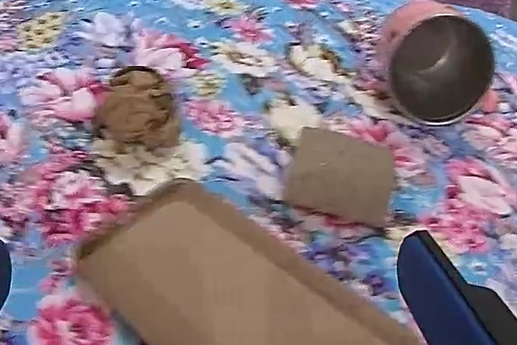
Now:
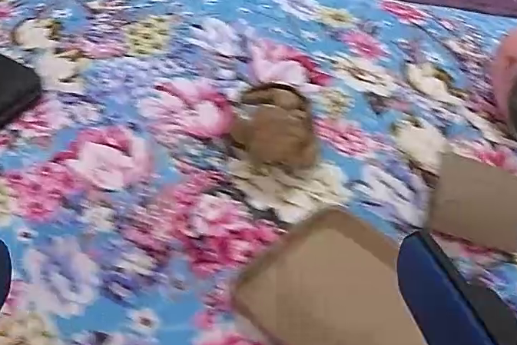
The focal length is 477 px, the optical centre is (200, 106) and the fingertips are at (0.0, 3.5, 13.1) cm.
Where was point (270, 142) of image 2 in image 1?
[124, 121]
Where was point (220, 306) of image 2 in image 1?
[65, 272]
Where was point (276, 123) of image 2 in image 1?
[128, 102]
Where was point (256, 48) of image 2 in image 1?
[139, 37]
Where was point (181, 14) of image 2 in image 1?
[74, 10]
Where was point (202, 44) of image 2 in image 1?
[88, 37]
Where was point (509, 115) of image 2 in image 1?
[394, 90]
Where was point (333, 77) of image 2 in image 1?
[211, 62]
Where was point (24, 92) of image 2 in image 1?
out of view
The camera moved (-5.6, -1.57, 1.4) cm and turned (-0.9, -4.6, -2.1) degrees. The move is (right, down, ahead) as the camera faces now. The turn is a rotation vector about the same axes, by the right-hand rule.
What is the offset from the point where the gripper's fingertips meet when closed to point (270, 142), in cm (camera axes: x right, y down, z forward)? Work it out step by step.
In image 1: (124, 121)
Lens distortion: small
Corrected for the turn = (124, 121) rotated by (0.9, 4.6, 2.1) degrees = (163, 111)
Parallax in x = 163 - 270 = -107 px
Pixels from centre = 163 - 200 = -37 px
Depth = (focal length * move right - pixels from centre * move ahead) / parallax = (477 * (-5.6) - (-37) * 1.4) / (-107) = (-2671.2 - (-51.8)) / (-107) = -2619.4 / (-107) = 24.5 cm
Right of the camera = (x - centre x) * depth / focal length = (270 - 200) * 24.5 / 477 = 3.6 cm
Down from the camera = (y - centre y) * depth / focal length = (142 - 106) * 24.5 / 477 = 1.8 cm
Offset = (right, down, depth) - fingertips = (3.6, 1.8, 24.5) - (0.0, 3.5, 13.1) = (3.6, -1.7, 11.4) cm
Between the fingers? no
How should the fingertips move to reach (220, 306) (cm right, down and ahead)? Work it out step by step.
In image 1: (65, 272)
Lens distortion: too large to triangulate
Depth by eye: about 19.1 cm
Right of the camera: about 0.8 cm
Down from the camera: about 8.5 cm
Offset = (right, down, depth) - fingertips = (0.8, 8.5, 19.1) - (0.0, 3.5, 13.1) = (0.8, 5.0, 6.0) cm
Between the fingers? no
